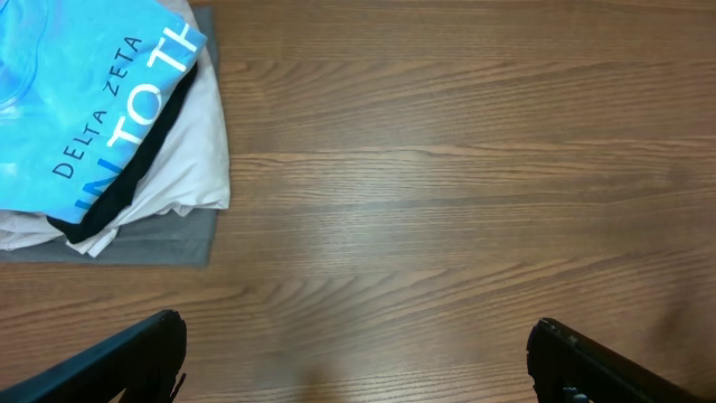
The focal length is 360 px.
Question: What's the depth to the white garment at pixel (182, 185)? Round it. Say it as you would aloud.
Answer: Thirty-eight centimetres.

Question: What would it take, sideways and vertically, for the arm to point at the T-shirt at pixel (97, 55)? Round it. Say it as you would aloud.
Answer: Left twenty-three centimetres and up five centimetres.

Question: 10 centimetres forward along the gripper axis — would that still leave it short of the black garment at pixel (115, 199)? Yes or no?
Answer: Yes.

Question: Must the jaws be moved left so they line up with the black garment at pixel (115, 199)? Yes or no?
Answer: Yes.

